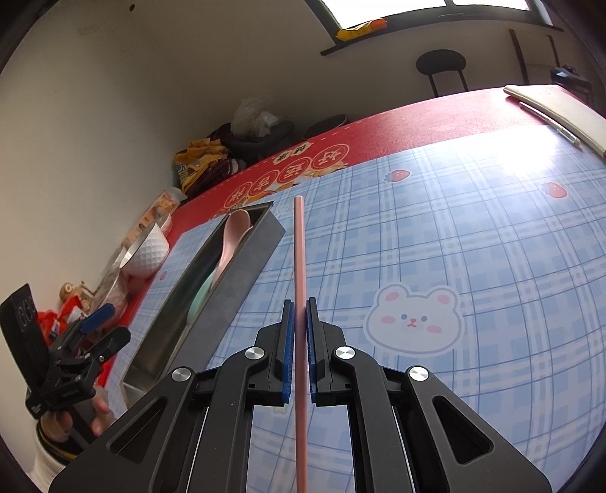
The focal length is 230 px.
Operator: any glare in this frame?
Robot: Yes, on the tabletop at upper right
Operator: i need the depth for the pink chopstick located at (299, 247)
Robot: approx. 0.133 m
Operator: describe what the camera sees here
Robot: A black two-jaw gripper is at a pink stick over a table with a blue plaid cover, with a grey tray holding spoons to the left and a second gripper held in a hand at the left edge.
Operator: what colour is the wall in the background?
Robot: Off-white
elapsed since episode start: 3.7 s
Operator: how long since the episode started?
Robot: 3.7 s
